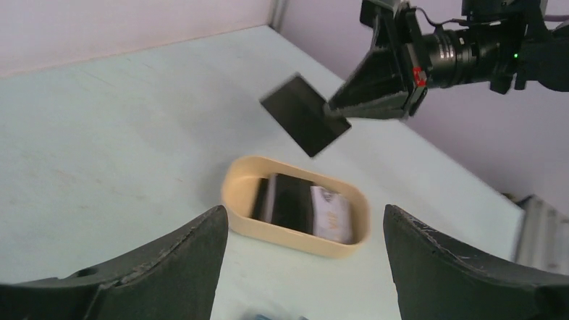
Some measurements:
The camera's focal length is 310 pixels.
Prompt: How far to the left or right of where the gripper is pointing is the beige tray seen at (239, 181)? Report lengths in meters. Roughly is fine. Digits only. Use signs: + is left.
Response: 0.09

